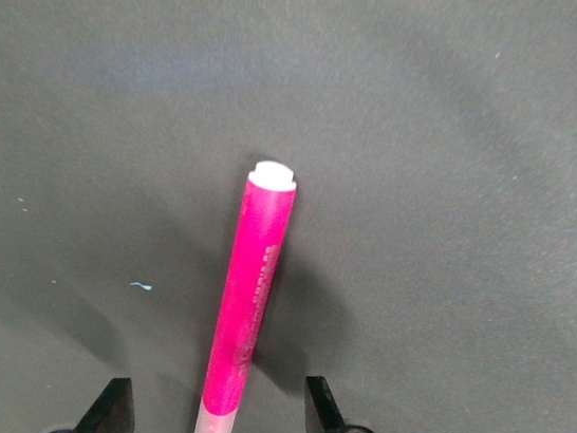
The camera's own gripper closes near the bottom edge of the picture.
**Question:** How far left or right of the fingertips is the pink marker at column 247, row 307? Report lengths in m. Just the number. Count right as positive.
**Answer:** +0.011

